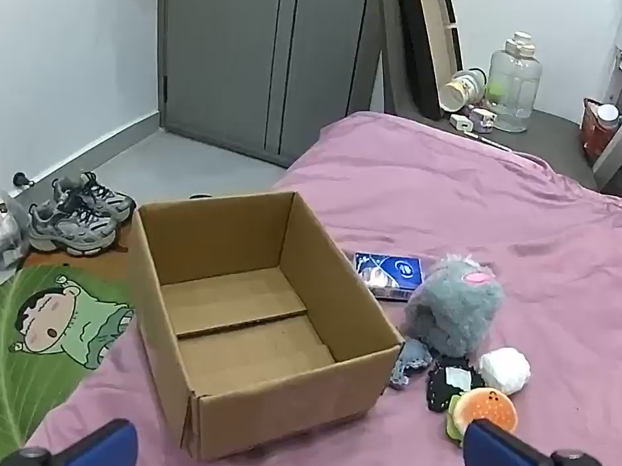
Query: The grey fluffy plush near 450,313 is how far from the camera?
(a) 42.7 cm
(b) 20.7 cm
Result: (a)
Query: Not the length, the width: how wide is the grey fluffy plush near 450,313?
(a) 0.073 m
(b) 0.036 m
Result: (a)
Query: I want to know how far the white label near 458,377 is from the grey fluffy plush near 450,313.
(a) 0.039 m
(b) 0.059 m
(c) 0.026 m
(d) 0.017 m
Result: (b)
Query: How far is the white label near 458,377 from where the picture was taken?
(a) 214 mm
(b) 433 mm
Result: (b)
